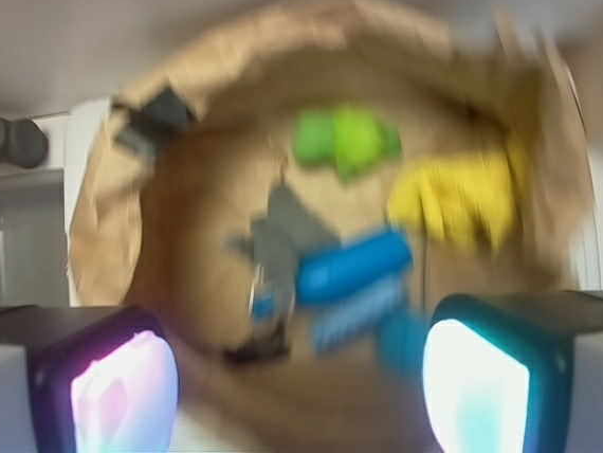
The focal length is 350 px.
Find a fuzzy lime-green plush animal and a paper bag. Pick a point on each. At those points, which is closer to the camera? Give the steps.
Fuzzy lime-green plush animal: pixel (345, 136), depth ≈ 23.0 cm
Paper bag: pixel (152, 224), depth ≈ 26.2 cm
Compare the depths: 23.0 < 26.2
Answer: fuzzy lime-green plush animal
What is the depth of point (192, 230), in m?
0.27
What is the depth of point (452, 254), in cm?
24.2
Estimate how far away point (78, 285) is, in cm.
15.3
